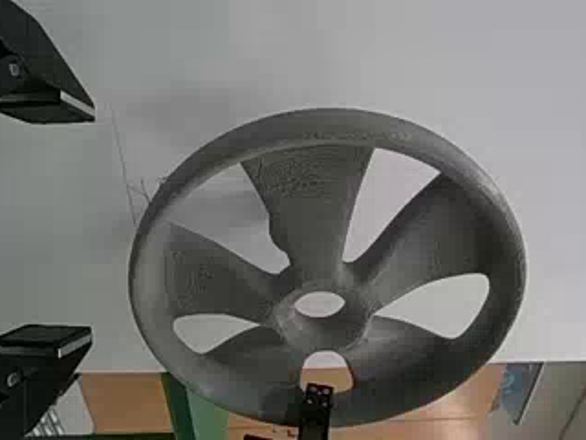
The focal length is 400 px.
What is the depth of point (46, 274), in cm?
51.2
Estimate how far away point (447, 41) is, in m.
0.381
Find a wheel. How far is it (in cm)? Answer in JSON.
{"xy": [184, 286], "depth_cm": 32.3}
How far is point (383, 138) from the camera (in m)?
0.220
